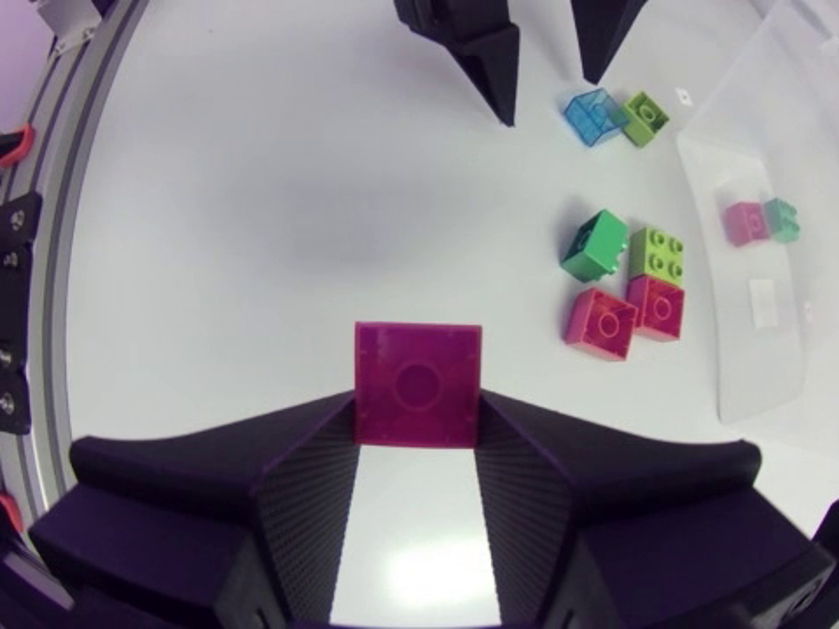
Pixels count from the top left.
Q: Does the magenta brick have a width larger than 2cm? Return a boolean.
A: True
Q: the depth at the magenta brick, in centimetres?
A: Roughly 9.7cm.
